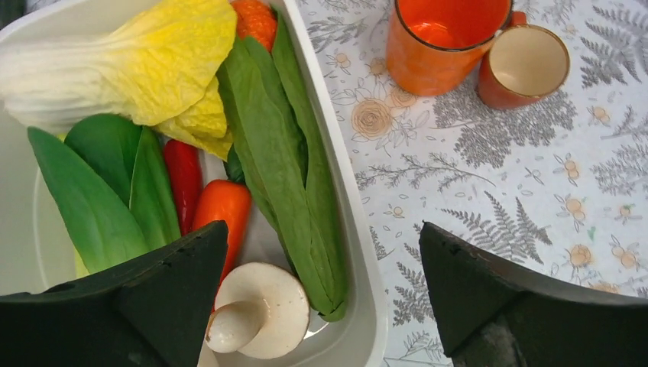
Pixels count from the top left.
line length the mushroom seen at column 255, row 309 to the tray seen at column 359, row 252:
8.9cm
the point at column 185, row 293 distance from the point at column 475, row 213:
26.4cm
the point at column 44, row 172 z distance from camera:
22.6cm
